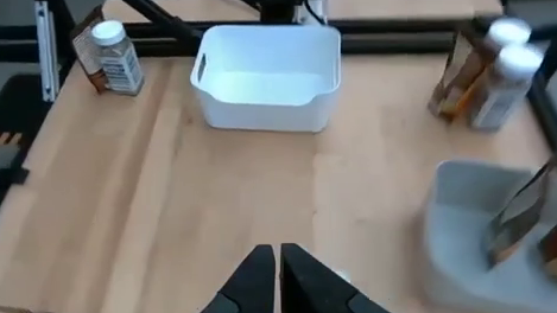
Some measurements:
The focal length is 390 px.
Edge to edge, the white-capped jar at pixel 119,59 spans 0.05 m.
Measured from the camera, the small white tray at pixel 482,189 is 0.42 m away.
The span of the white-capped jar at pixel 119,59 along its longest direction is 0.11 m.
